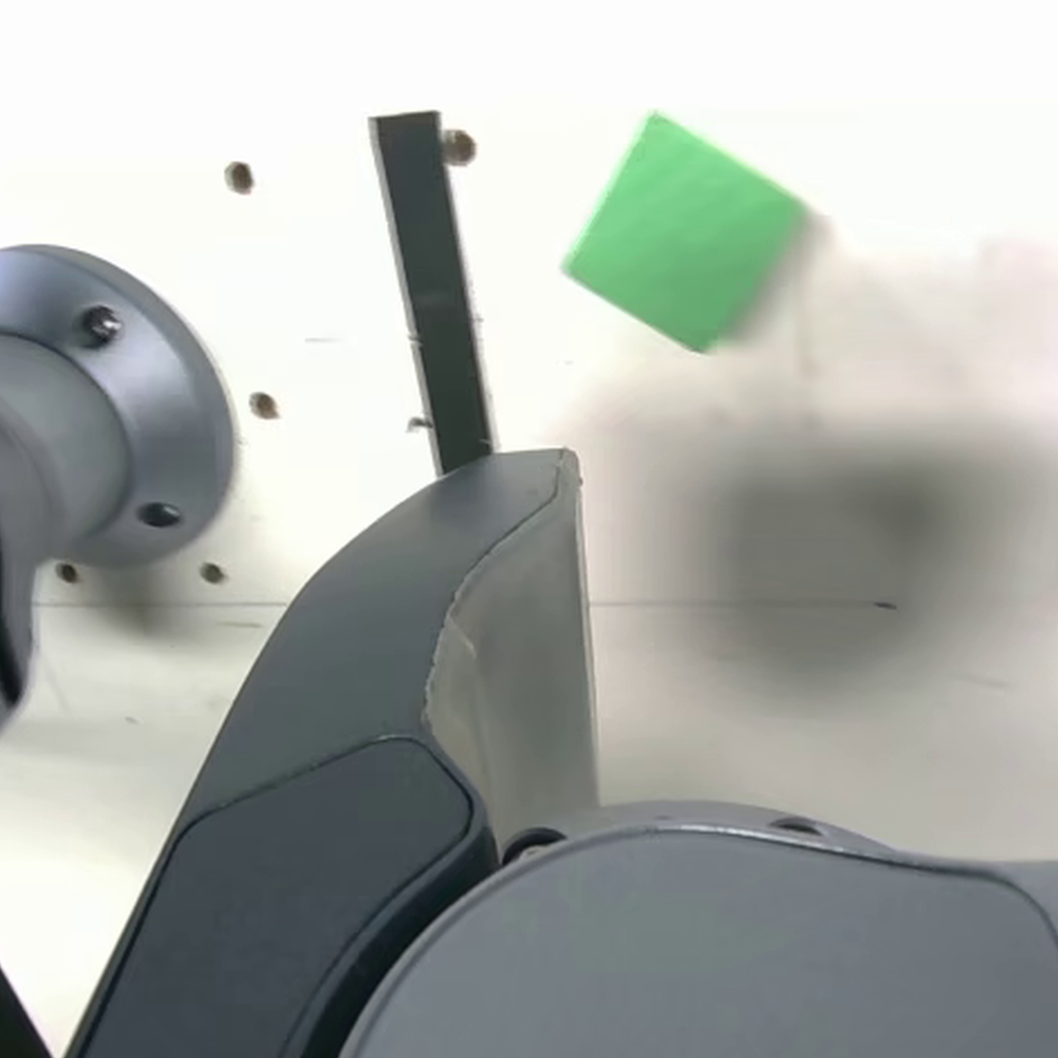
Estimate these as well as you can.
width across the green cube - 40 millimetres.
the straight black strip range from camera - 249 millimetres.
